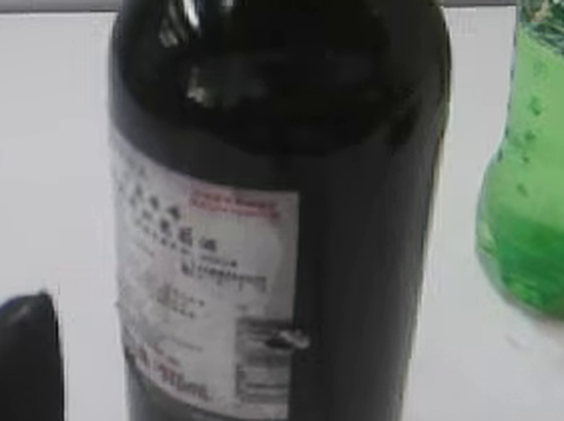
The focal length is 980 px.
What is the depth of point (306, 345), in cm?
16.7
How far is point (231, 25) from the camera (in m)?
0.143
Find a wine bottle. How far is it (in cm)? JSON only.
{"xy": [275, 155], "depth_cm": 14.5}
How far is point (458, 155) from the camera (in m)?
0.374
